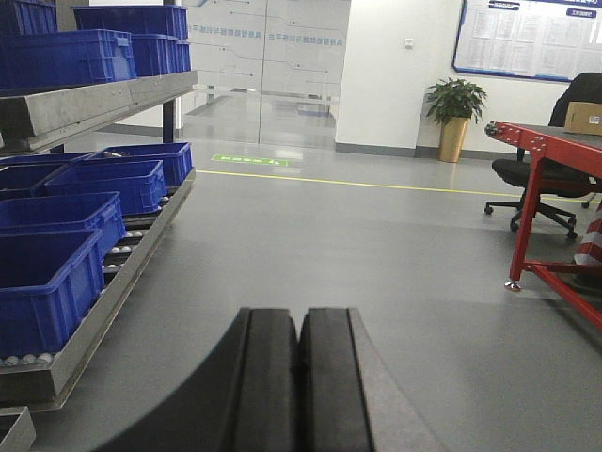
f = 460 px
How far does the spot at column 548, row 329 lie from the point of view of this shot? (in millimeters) Approximately 1976 millimeters
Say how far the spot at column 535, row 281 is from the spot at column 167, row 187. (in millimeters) Approximately 1942 millimeters
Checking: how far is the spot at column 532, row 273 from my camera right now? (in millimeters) Approximately 2518 millimeters
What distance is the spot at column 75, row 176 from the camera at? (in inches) Approximately 82 inches
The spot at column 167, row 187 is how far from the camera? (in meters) Approximately 2.24 meters
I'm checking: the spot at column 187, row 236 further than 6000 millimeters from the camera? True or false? False
